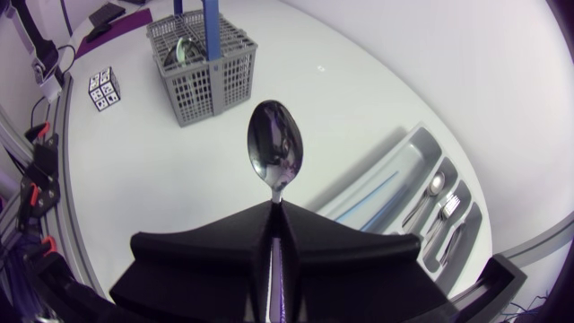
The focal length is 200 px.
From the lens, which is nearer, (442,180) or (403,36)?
(442,180)

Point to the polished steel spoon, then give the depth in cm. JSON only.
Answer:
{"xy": [275, 152], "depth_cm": 9.4}

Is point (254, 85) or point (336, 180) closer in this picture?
point (336, 180)

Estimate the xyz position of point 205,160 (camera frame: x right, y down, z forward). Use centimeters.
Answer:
(-11.3, 1.4, 30.2)

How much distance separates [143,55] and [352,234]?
1.996 ft

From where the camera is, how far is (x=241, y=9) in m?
0.632

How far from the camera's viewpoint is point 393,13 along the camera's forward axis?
17.83 inches

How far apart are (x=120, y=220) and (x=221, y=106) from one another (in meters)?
0.251

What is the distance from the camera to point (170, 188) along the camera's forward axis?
0.268m

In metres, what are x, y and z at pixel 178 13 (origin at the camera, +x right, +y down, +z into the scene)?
(-0.209, -0.287, 0.313)

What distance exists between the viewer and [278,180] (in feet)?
0.318

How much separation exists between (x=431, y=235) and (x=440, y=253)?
4.4 centimetres

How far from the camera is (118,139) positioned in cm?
28.9

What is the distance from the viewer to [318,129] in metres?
0.369

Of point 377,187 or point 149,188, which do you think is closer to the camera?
point 149,188

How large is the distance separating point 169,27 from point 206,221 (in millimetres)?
365

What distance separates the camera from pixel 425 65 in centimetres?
46.7

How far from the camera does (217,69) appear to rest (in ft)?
0.855
